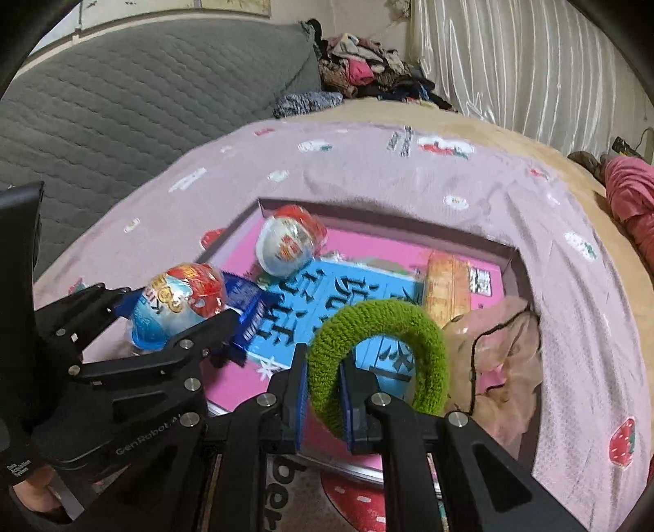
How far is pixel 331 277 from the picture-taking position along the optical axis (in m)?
0.233

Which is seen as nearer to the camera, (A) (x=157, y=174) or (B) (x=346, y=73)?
(A) (x=157, y=174)

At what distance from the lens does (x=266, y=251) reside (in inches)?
8.45

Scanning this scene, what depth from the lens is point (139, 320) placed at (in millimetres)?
120

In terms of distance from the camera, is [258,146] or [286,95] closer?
[258,146]

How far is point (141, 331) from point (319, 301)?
5.66 inches

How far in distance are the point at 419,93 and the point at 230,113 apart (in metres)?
1.317

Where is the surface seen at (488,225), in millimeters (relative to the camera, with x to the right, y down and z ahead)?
(203, -75, 257)

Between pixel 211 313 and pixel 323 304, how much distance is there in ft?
0.320

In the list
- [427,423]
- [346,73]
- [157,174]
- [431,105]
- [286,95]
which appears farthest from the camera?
[431,105]

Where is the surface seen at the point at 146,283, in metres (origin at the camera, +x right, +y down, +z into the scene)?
(-0.212, -0.003, 0.244)

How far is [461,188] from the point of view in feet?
1.049

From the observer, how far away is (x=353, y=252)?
252 mm

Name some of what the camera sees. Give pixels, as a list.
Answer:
- green hair tie (425, 327)

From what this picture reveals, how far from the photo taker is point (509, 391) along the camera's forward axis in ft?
0.359

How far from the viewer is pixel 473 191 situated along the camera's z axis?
31.5cm

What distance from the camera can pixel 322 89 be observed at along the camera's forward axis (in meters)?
1.210

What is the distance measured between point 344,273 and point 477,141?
702mm
